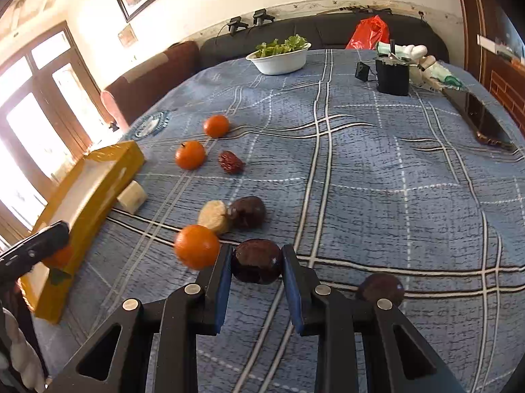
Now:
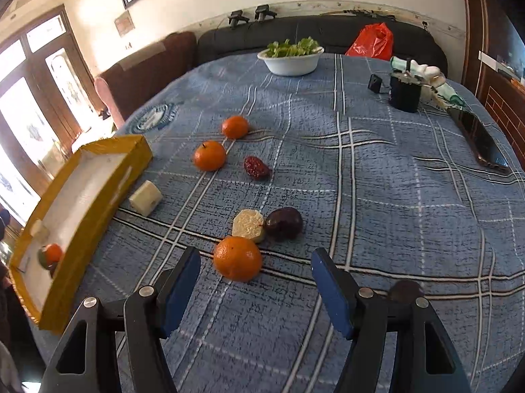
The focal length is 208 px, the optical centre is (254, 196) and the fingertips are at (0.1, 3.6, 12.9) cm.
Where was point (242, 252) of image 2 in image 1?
[199, 241]
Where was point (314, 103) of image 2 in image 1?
[294, 95]
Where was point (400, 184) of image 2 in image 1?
[382, 166]
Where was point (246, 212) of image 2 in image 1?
[212, 203]
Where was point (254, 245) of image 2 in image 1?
[212, 234]
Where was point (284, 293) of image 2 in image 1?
[244, 285]
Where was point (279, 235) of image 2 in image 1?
[243, 226]
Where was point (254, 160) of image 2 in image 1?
[227, 154]
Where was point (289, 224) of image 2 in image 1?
[249, 213]
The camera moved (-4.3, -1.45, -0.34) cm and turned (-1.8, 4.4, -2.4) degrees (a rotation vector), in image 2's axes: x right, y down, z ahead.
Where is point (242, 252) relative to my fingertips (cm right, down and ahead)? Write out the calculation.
Same point in image 1: (199, 241)
Lens distortion: small
Corrected for the turn = (199, 241) rotated by (1.8, -4.4, 2.4) degrees = (180, 232)
Disparity in x = 180 - 242 = -62 px
Pixels from centre = 180 - 254 = -74 px
Depth = (focal length · move right - pixels from centre · move ahead) / disparity = (208 · (-4.3) - (-74) · (-0.34)) / (-62) = (-894.4 - 25.16) / (-62) = -919.56 / (-62) = 14.8 cm
Right of the camera = (x - centre x) · depth / focal length = (242 - 254) · 14.8 / 208 = -0.9 cm
Down from the camera = (y - centre y) · depth / focal length = (252 - 196) · 14.8 / 208 = 4.0 cm
Offset = (right, down, depth) - fingertips = (-0.9, 4.0, 14.8) - (0.1, 3.6, 12.9) = (-1.0, 0.4, 1.9) cm
Between the fingers? no
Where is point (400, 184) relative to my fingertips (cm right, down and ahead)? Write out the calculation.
Same point in image 1: (382, 166)
Lens distortion: too large to triangulate
Depth ≈ 16.7 cm
Right of the camera ≈ 14.3 cm
Down from the camera ≈ -1.2 cm
Offset = (right, down, depth) - fingertips = (14.3, -1.2, 16.7) - (0.1, 3.6, 12.9) = (14.2, -4.8, 3.8) cm
Between the fingers? no
